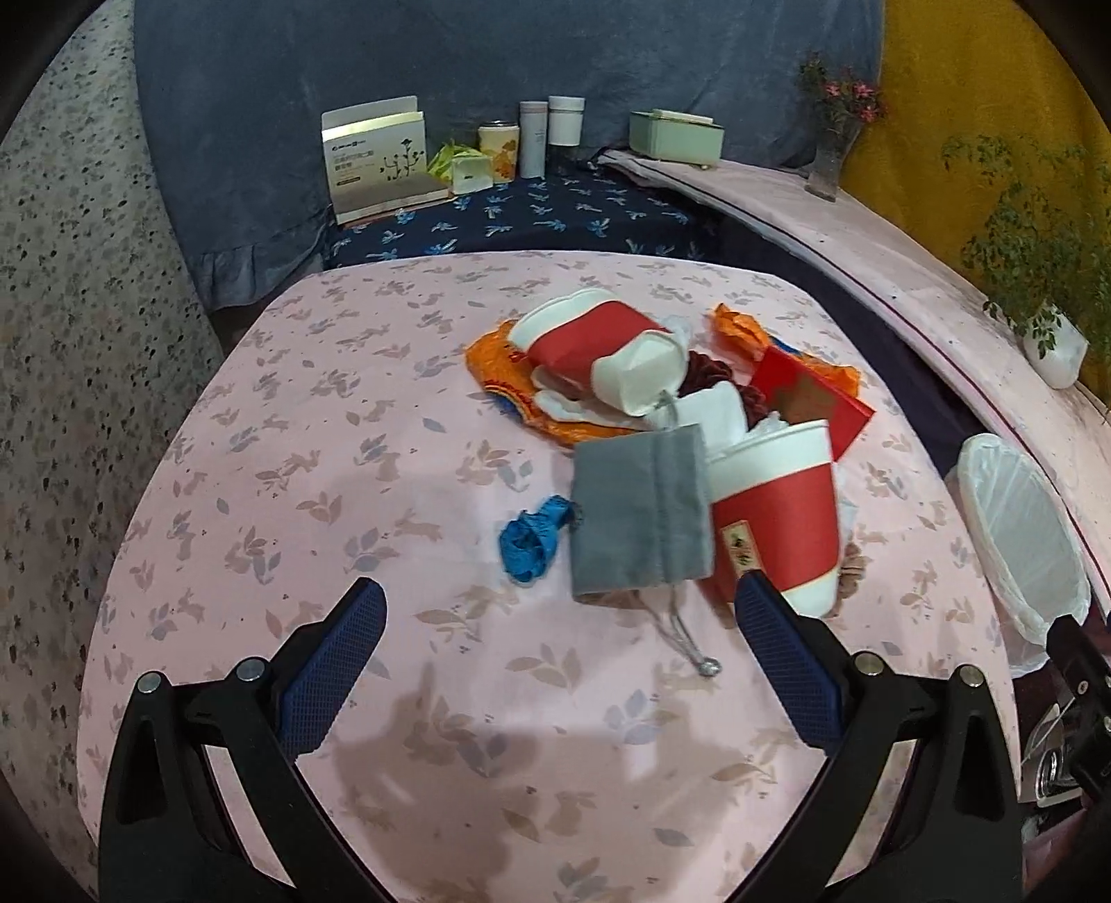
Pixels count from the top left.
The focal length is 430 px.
est. distance the red carton @ (814, 403) to the grey pouch @ (643, 514) (meters) = 0.169
foreground pick, the grey pouch @ (643, 514) vs the pink table @ (348, 486) = grey pouch
the blue crumpled scrap @ (532, 537) span across (meters) = 0.027
farthest of the box @ (379, 159) and the orange wrapper @ (501, 369) = box
